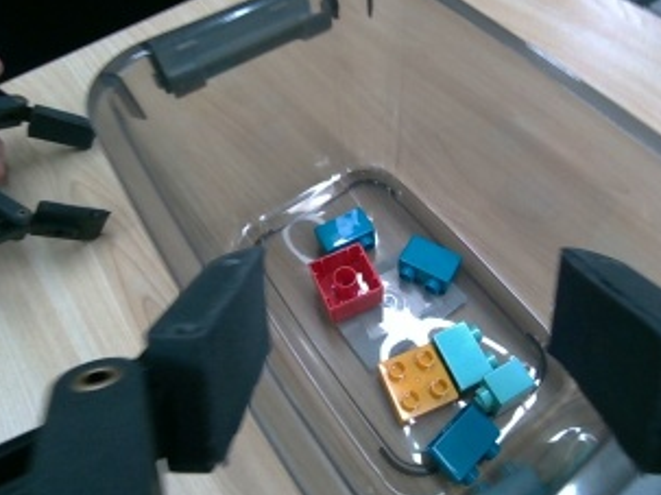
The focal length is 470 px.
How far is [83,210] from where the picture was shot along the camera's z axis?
0.300 metres

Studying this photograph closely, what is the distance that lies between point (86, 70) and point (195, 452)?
16.70 inches

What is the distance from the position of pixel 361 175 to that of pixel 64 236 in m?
0.188

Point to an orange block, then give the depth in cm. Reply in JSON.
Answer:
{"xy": [417, 380], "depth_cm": 23.7}

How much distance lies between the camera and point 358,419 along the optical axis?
24.2cm

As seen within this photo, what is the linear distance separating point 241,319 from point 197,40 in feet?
0.604

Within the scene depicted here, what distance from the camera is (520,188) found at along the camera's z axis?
9.13 inches

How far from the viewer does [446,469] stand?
0.213m

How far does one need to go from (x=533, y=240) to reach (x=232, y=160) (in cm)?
17.3

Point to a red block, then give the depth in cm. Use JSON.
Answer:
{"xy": [343, 284], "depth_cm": 26.4}

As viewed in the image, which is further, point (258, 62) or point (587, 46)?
point (587, 46)

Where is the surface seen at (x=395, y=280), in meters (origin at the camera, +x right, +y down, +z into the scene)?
(0.039, 0.019, 0.278)

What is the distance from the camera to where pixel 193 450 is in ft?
0.238

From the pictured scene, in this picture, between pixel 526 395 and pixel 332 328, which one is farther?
pixel 332 328

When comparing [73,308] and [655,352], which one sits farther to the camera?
[73,308]

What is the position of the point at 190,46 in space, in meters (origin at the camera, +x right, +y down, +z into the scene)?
(-0.064, -0.093, 0.225)

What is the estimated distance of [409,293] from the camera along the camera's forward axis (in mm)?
273

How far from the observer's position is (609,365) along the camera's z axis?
0.078 metres

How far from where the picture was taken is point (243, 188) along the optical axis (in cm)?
29.4
